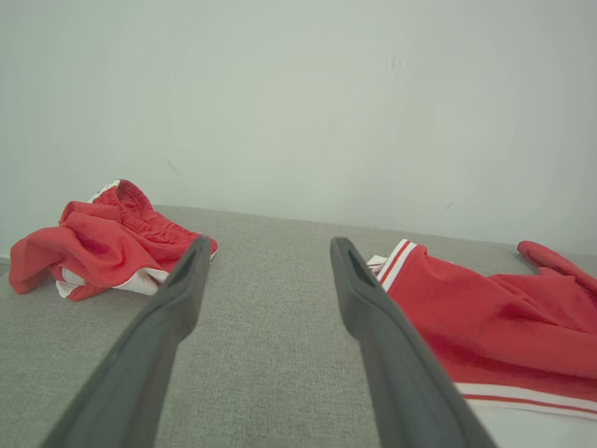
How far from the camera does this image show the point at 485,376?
0.748ft

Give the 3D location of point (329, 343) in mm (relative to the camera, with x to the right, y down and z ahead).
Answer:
(24, 94, 244)

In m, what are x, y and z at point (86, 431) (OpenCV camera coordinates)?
(-0.036, 0.035, 0.048)

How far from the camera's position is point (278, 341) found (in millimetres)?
239

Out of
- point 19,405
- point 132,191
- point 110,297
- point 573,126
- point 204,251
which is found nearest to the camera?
point 204,251

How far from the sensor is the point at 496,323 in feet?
0.793

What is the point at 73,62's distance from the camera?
48.3cm

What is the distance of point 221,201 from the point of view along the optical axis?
60.1cm

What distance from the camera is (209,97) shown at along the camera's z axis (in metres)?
0.518

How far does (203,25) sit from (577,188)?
2.450 ft

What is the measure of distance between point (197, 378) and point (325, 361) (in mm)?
92

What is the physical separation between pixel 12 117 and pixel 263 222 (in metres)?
0.556

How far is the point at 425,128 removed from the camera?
555mm

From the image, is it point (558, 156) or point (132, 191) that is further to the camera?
point (558, 156)

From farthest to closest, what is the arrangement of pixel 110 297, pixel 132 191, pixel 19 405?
1. pixel 132 191
2. pixel 110 297
3. pixel 19 405

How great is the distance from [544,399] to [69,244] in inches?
14.15

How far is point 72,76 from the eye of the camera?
492 mm

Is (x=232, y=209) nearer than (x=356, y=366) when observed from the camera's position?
No

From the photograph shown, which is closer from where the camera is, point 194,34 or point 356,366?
point 356,366

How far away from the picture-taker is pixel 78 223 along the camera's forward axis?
234 millimetres

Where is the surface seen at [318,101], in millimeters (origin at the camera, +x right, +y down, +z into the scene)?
(34, -214, 528)

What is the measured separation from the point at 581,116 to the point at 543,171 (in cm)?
10.8

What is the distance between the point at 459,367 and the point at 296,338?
11.9cm
